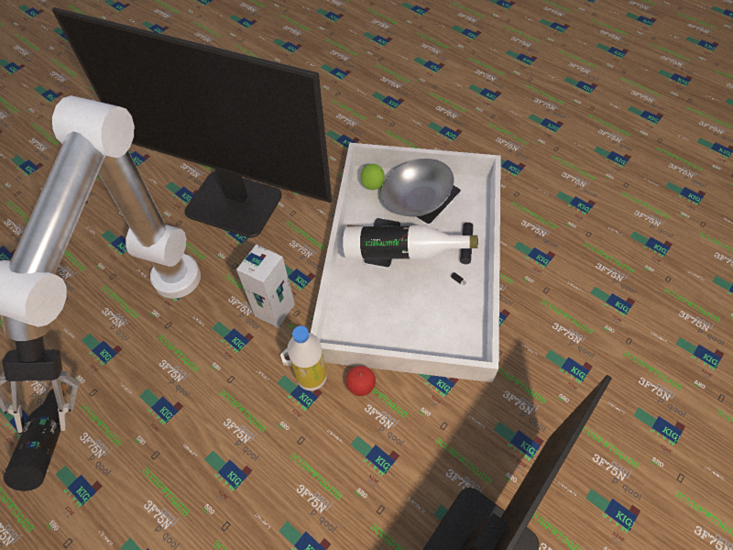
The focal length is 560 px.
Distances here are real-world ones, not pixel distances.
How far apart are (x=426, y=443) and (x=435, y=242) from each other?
0.428 m

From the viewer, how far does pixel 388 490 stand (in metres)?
1.101

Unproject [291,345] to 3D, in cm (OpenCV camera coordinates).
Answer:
(-14.4, 13.5, 108.0)

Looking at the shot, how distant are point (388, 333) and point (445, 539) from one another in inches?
17.35

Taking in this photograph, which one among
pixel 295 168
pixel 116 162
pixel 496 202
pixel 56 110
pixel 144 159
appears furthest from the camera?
pixel 144 159

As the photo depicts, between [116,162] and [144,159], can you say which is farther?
[144,159]

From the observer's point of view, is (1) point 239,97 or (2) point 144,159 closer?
(1) point 239,97

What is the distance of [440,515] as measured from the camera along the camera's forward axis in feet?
3.530

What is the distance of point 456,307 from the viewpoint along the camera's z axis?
1.311m

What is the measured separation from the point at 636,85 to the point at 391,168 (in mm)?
823

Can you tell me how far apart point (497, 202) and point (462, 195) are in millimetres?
129

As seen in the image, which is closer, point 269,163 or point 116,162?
point 116,162

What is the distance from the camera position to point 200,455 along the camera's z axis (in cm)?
114.4

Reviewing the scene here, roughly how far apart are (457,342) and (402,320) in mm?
135

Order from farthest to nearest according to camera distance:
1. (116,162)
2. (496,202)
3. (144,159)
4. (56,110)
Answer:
1. (144,159)
2. (496,202)
3. (116,162)
4. (56,110)

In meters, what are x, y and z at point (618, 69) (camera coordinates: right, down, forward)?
(0.786, -0.643, 1.751)

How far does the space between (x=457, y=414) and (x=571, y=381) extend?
0.859ft

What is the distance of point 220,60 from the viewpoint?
1.067m

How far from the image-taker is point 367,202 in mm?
1482

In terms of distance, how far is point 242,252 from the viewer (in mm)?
1406

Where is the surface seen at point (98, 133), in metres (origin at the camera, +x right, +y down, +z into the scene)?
(-0.437, -0.231, 0.912)

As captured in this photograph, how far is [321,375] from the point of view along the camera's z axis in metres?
1.172

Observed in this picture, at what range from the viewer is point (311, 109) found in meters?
1.082
